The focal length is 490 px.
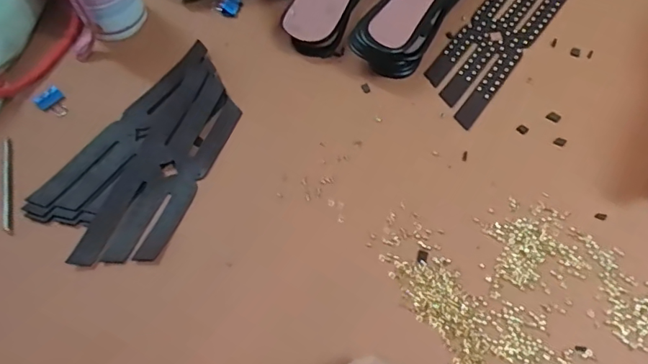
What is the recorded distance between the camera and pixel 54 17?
511 millimetres

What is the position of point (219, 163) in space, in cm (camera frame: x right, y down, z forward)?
(-9.6, -1.7, 45.1)

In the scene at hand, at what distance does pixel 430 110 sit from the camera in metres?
0.467

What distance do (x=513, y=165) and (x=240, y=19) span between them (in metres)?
0.318

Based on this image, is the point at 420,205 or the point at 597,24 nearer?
the point at 420,205

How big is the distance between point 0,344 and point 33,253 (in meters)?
0.079

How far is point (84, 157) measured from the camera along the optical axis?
0.450 metres

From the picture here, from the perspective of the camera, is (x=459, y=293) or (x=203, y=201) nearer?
(x=459, y=293)

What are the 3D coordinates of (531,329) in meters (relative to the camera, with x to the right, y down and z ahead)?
(0.158, 0.112, 0.375)

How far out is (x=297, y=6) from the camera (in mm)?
498

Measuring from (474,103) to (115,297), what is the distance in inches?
14.38

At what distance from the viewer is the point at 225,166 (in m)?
0.450

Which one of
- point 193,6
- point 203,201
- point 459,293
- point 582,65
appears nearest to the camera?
point 459,293

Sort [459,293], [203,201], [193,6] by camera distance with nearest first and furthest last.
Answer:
[459,293] < [203,201] < [193,6]

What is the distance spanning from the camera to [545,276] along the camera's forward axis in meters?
0.393

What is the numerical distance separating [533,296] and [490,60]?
0.232m

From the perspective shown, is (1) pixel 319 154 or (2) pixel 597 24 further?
(2) pixel 597 24

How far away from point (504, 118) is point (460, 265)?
0.152 m

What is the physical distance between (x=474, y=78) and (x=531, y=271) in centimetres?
19.3

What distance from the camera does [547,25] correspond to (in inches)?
19.97

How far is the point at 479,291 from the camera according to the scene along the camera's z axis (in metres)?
0.391

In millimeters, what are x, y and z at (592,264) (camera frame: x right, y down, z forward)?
(215, 66, 394)

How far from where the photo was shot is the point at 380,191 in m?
0.433
